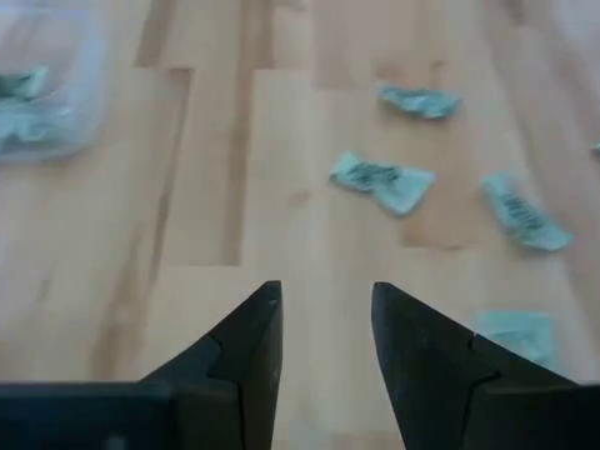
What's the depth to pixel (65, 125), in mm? Roughly 246 millimeters from the viewpoint.
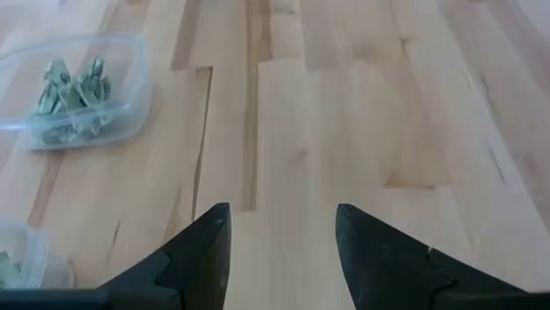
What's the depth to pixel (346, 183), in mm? Roughly 245 millimeters from the viewpoint.
